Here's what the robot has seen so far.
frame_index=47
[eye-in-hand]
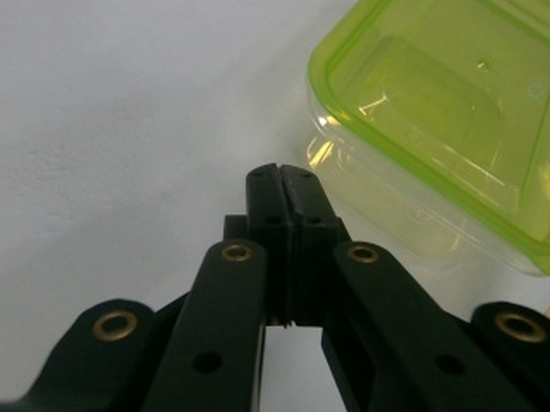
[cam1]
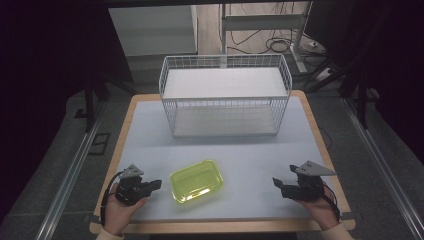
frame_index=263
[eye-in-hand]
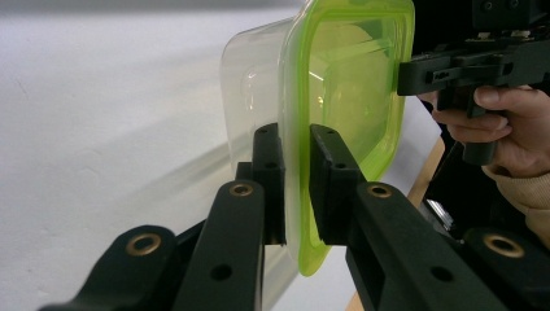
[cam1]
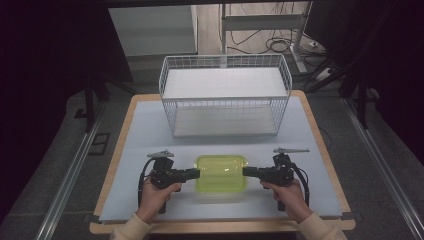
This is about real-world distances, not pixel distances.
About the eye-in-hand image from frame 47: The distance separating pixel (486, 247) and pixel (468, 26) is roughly 15 centimeters.
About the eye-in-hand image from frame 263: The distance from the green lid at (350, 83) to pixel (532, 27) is 17 centimeters.
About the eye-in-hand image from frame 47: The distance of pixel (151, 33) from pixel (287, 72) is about 7 centimeters.
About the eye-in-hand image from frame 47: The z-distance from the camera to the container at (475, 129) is 20 centimeters.
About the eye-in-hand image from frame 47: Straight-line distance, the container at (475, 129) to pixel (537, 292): 9 centimeters.
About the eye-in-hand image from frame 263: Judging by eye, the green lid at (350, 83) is 18 centimeters from the camera.
